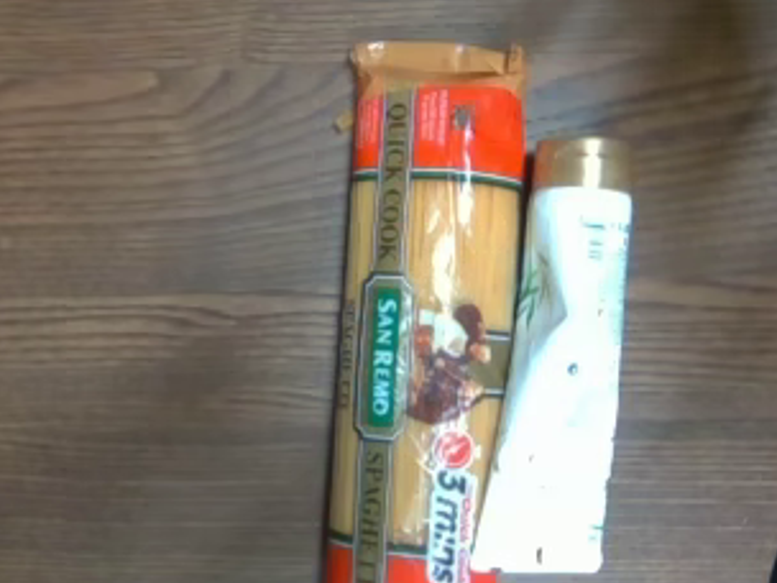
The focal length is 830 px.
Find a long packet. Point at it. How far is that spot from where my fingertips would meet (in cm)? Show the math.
Where the fingertips would meet: pixel (305, 570), depth ≈ 9.5 cm
Long packet: pixel (440, 144), depth ≈ 40.7 cm
Forward = object depth - fingertip depth = 40.7 - 9.5 = 31.2 cm
Right of the fingertips ≈ 6.3 cm
Down from the fingertips ≈ -9.8 cm
Distance = √(forward² + right² + down²) = √(31.2² + 6.3² + (-9.8)²) = 33.3 cm
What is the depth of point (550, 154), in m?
0.403
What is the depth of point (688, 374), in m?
0.427
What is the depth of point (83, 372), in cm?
44.5
